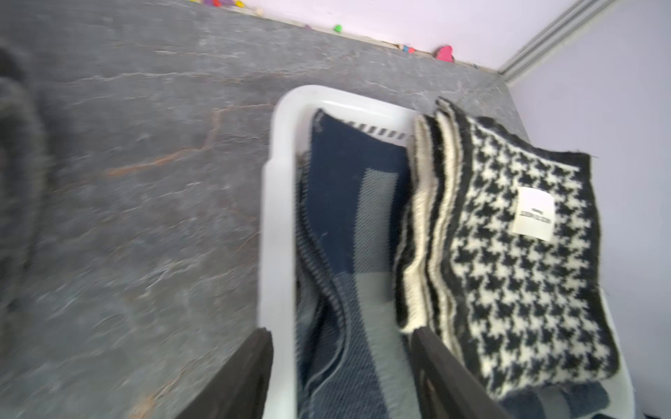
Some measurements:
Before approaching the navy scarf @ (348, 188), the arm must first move 0.9 centimetres right and 1.6 centimetres up.
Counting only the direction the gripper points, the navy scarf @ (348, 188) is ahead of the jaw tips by 10.9 centimetres.
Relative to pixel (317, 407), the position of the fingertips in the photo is higher.
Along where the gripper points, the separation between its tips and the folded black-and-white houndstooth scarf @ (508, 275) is 9.5 centimetres.
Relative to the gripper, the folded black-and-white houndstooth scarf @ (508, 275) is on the right.
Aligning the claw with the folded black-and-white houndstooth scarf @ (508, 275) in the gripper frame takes 15.0 centimetres right and 5.5 centimetres down.
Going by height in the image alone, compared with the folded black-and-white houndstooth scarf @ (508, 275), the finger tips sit lower.
